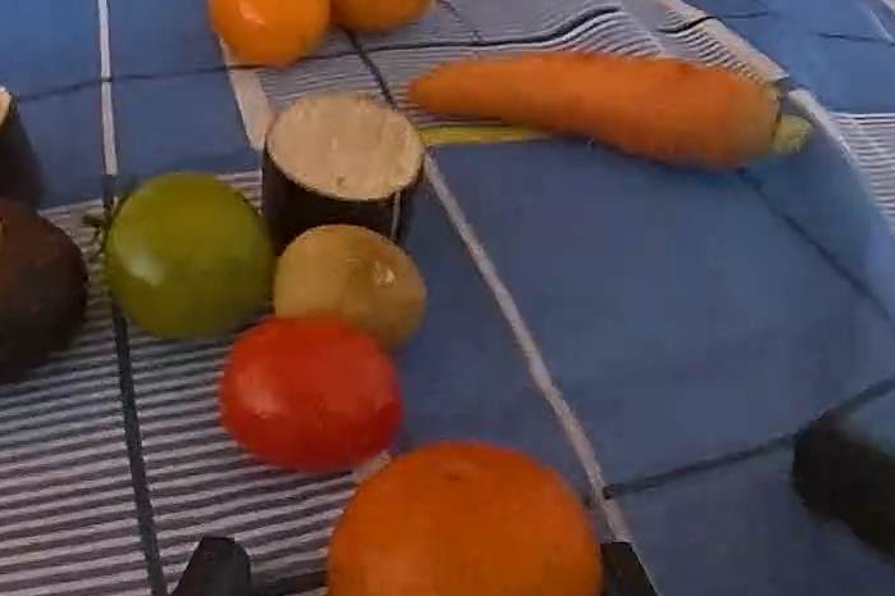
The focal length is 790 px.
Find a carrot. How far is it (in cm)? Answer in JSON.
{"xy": [678, 113], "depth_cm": 19.4}
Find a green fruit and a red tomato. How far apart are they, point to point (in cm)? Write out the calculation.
Green fruit: at (187, 246), depth: about 13.8 cm
Red tomato: at (308, 396), depth: about 12.7 cm
Gap across the image: about 3.5 cm
Depth gap = 13.8 - 12.7 = 1.1 cm
Straight-line distance = sqrt(gap across the image^2 + depth gap^2) = sqrt(3.5^2 + 1.1^2) = 3.7 cm
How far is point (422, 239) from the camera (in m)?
0.179
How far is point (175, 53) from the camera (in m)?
0.217
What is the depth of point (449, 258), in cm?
17.6
